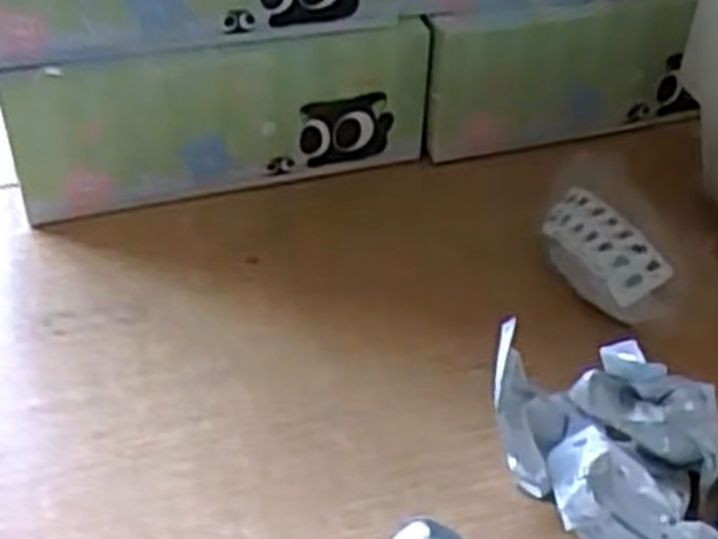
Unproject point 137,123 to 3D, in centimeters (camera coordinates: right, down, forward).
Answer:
(-12.5, -8.3, 60.2)

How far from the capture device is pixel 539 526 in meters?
0.47

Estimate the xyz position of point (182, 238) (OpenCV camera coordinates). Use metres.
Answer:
(-0.103, -0.018, 0.623)

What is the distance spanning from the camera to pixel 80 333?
1.842 feet

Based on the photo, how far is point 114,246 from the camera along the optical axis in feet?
2.02

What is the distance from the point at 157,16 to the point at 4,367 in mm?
203

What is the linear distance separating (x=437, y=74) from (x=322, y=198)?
106mm

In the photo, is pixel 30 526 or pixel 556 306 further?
pixel 556 306

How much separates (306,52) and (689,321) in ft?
0.88

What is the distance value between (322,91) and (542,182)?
14.9 centimetres

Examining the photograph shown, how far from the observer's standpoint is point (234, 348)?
55.3cm

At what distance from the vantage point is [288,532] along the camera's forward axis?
1.543ft

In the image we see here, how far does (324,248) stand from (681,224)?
0.23m

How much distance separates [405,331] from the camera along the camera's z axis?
0.57m

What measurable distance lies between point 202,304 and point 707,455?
0.903 feet

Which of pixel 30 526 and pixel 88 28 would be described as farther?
pixel 88 28

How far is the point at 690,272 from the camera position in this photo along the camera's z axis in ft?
1.86

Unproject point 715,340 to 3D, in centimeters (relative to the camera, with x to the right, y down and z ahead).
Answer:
(19.0, 3.8, 54.4)

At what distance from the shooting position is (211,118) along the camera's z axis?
2.021 ft

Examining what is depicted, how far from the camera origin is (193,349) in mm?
550
